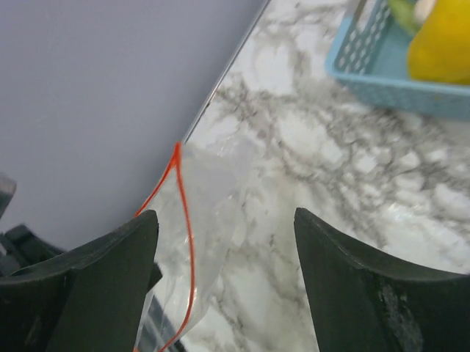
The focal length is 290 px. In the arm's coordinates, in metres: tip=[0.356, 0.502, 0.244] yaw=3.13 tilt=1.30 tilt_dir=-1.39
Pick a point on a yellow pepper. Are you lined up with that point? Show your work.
Yellow pepper: pixel (438, 58)
Spot straight below the gripper: (350, 252)
Gap right in the image ≈ 0.116 m
Gap up in the image ≈ 0.121 m
Image right, in the arm's axes = (cos(yaw), sin(yaw)) = (cos(3.13), sin(3.13)) = (-1.000, 0.012)
Image up, in the arm's axes = (-sin(yaw), cos(yaw)) = (-0.012, -1.000)
Move = gap right × image right + gap up × image up = 0.116 × (-1.000, 0.012) + 0.121 × (-0.012, -1.000) = (-0.117, -0.120) m
Target = tip + move = (0.356, 0.502) + (-0.117, -0.120) = (0.239, 0.382) m
Length of the move = √((-0.117)² + (-0.120)²) = 0.168 m
Lined up (within 0.02 m)? 0.168 ≥ 0.02, so no
